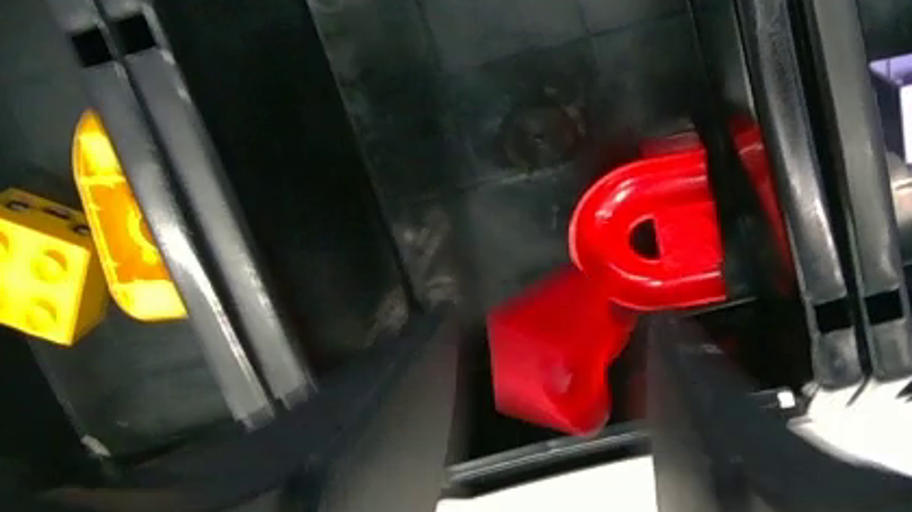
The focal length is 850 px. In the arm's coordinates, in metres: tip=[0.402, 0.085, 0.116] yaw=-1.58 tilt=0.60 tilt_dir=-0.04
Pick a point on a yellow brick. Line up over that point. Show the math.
Yellow brick: pixel (29, 263)
Where the gripper would land: (550, 190)
Gap right in the image ≈ -0.143 m
Gap up in the image ≈ -0.017 m
Image right, in the arm's axes = (cos(yaw), sin(yaw)) = (cos(-1.58), sin(-1.58)) = (-0.009, -1.000)
Image up, in the arm's axes = (-sin(yaw), cos(yaw)) = (1.000, -0.009)
Move = gap right × image right + gap up × image up = -0.143 × (-0.009, -1.000) + (-0.017) × (1.000, -0.009) = (-0.016, 0.143) m
Target = tip + move = (0.402, 0.085) + (-0.016, 0.143) = (0.386, 0.228) m
Distance to move = √((-0.016)² + 0.143²) = 0.144 m
Lined up already (within 0.02 m)? 0.144 ≥ 0.02, so no
